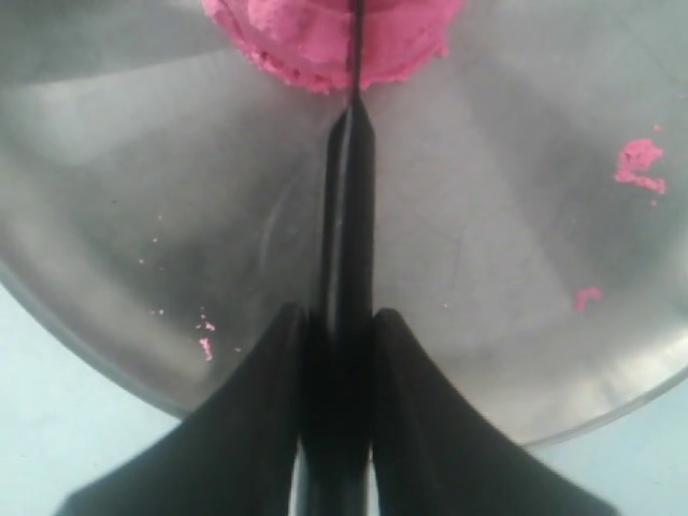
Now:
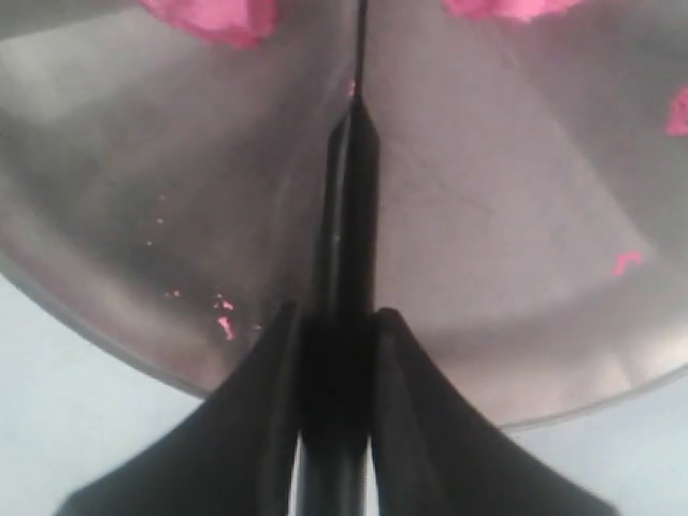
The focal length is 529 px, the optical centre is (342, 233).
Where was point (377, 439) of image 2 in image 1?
on the gripper
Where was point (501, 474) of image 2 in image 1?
on the gripper
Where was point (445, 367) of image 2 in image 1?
hidden
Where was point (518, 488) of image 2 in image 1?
on the gripper
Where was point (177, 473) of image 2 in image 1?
on the gripper
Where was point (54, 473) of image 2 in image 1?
out of view
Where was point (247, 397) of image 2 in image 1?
on the gripper
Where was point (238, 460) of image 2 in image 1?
on the gripper
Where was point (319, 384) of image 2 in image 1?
on the gripper
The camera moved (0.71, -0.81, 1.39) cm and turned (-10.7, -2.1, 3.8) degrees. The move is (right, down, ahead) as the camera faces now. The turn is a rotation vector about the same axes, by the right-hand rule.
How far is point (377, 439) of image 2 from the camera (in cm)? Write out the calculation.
Match in image 1: it moves with the camera, so can't triangulate
Depth ≈ 7.2 cm
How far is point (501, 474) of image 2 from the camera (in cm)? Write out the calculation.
Match in image 1: it moves with the camera, so can't triangulate
Depth ≈ 6.5 cm
